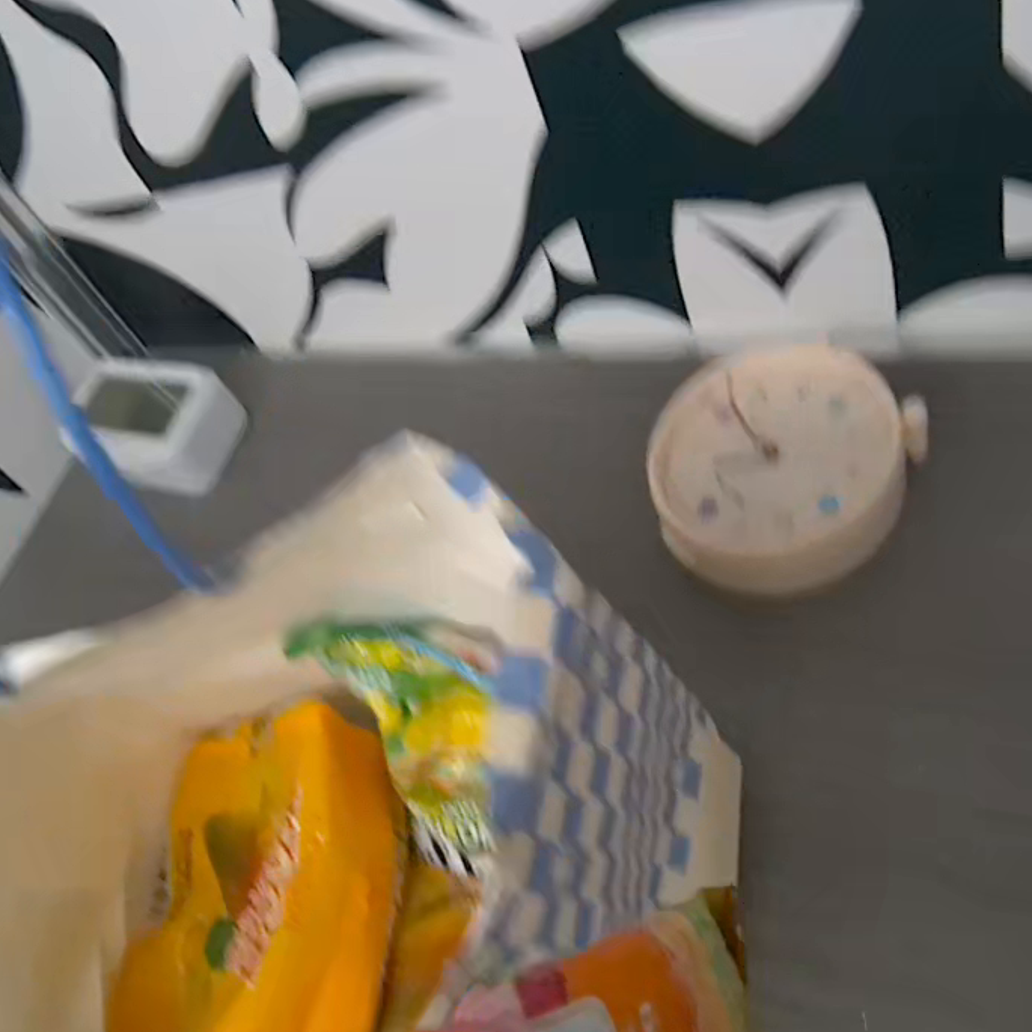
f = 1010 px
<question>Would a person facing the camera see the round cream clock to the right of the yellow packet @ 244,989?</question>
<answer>no</answer>
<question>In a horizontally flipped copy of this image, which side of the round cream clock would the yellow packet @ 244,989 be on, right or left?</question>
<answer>right</answer>
